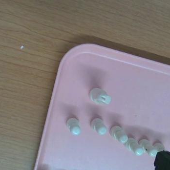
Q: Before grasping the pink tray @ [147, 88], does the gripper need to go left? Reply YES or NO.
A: NO
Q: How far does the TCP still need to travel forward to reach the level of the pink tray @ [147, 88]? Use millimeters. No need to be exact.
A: 145
